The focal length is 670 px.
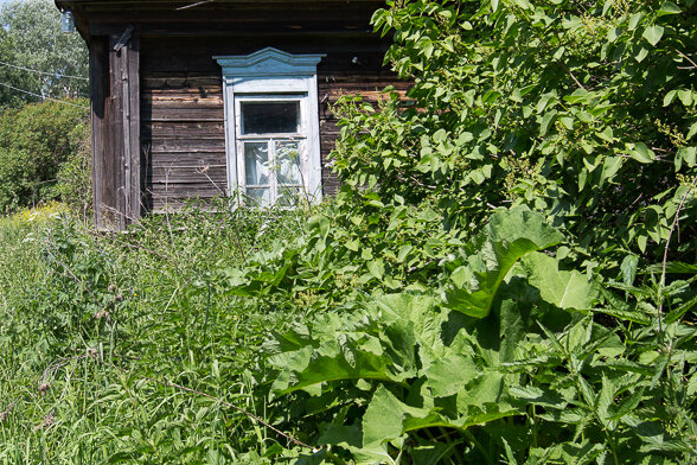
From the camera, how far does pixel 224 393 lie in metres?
2.88

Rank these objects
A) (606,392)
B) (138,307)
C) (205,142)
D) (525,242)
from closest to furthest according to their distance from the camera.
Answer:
(606,392), (525,242), (138,307), (205,142)

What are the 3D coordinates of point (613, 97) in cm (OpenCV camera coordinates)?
(88, -46, 235)

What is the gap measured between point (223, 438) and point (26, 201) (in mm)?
22837

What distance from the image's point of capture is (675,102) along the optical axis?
2307 millimetres

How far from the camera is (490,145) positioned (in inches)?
112

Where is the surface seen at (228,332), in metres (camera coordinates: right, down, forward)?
(-0.60, 0.49, 3.25)

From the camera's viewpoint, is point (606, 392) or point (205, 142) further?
point (205, 142)

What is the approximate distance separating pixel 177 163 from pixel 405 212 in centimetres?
524

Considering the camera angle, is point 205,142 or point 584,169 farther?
point 205,142

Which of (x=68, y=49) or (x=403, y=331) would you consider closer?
(x=403, y=331)

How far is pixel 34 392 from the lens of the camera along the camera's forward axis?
3.30 metres

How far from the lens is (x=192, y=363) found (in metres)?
3.02

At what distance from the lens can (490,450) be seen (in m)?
2.22

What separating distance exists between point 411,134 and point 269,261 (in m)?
1.01

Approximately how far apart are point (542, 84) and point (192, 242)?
3.20 m

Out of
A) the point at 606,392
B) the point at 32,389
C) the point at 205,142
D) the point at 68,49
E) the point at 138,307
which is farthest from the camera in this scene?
the point at 68,49

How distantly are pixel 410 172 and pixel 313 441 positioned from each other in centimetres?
156

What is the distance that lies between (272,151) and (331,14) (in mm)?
1800

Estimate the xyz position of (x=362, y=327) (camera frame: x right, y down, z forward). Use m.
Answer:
(0.04, 0.32, 2.33)

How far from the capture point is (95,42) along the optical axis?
8146 millimetres

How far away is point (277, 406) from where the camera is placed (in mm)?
2772

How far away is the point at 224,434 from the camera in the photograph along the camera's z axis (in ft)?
8.75
